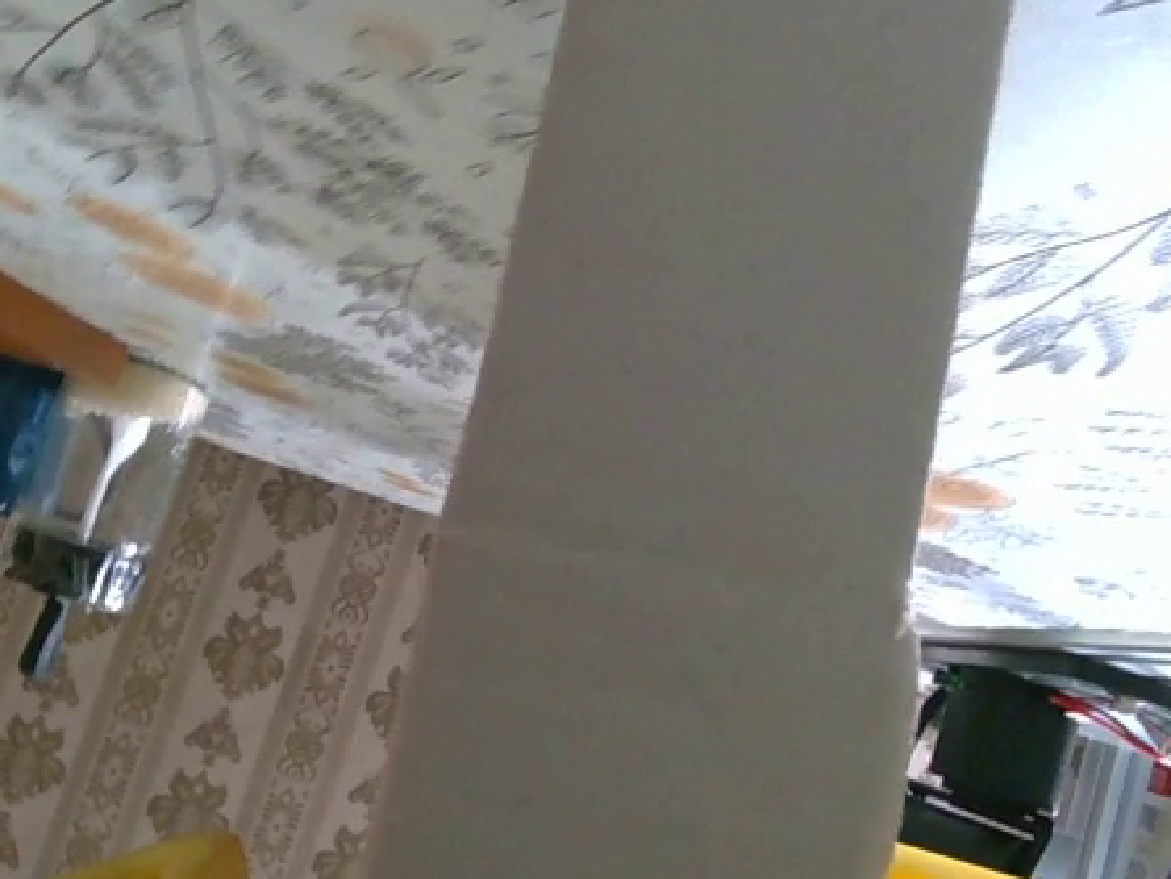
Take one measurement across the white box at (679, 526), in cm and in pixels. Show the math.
True span ≈ 2.7 cm
Edges: (455, 473), (905, 581)
Span in pixels = sqrt((905 - 455)^2 + (581 - 473)^2) = 463 px
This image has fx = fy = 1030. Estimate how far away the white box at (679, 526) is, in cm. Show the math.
Distance from the camera = focal length * true span / span in pixels = 1030 * 2.7 / 463 = 6.0 cm
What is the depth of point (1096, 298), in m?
0.127
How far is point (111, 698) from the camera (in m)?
0.839
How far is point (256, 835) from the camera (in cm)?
82.8
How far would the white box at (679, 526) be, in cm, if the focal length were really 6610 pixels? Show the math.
Distance from the camera = focal length * true span / span in pixels = 6610 * 2.7 / 463 = 38.5 cm
